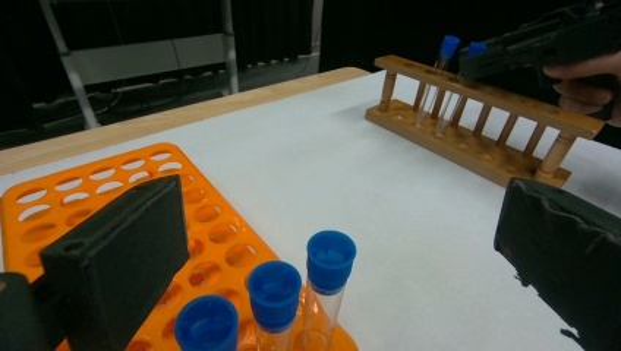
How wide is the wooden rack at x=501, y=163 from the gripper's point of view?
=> about 9.1 cm
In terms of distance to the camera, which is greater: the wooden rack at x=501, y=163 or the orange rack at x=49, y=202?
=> the wooden rack
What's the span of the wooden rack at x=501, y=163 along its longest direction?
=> about 21.5 cm
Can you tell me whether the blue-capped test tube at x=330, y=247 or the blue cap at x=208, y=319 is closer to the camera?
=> the blue cap
